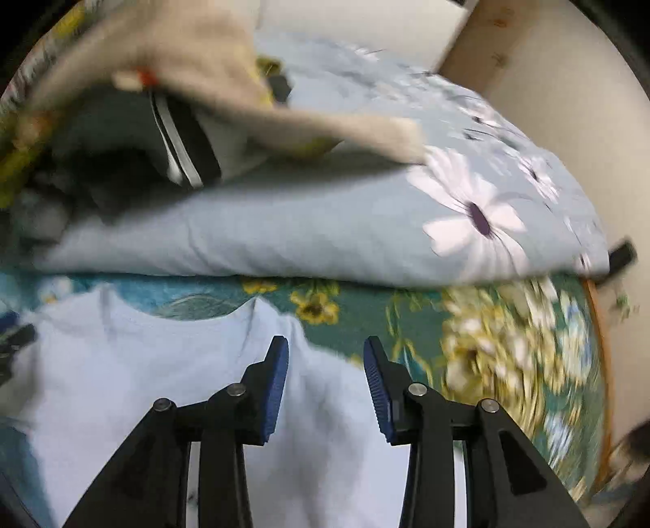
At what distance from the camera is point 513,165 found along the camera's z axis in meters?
0.404

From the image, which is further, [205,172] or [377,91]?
[377,91]

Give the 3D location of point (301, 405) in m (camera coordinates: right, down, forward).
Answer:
(-0.016, 0.096, 0.168)

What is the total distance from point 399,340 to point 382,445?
10.3 cm

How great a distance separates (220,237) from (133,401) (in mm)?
164

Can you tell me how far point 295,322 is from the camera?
20.2 cm

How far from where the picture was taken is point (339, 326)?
0.738 feet

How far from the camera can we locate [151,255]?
0.189 meters

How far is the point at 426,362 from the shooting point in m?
0.226

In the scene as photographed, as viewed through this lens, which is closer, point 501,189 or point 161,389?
point 161,389

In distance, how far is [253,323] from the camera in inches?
7.44

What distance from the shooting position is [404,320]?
24.3 centimetres

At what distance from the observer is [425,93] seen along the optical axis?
530 millimetres

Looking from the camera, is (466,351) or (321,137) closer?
(321,137)

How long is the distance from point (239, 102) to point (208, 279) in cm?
15.7

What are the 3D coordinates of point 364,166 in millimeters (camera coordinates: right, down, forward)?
(44, -120, 248)

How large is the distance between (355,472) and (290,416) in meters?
0.073

